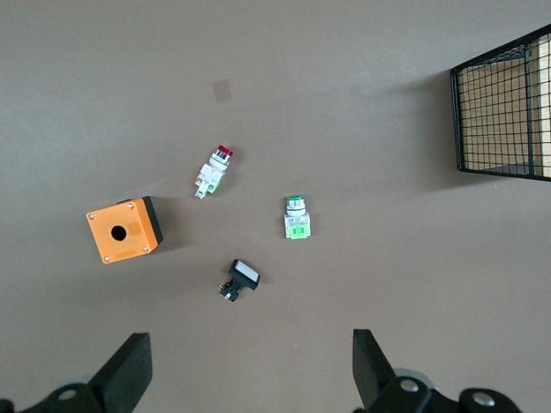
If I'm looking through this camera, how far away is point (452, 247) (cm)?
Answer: Roughly 56 cm from the viewpoint.
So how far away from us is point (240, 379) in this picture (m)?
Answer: 0.59 m or so.
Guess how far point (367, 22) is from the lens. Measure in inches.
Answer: Close to 20 in.
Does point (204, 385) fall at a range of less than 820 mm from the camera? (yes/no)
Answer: yes
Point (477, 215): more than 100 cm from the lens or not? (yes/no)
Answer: no
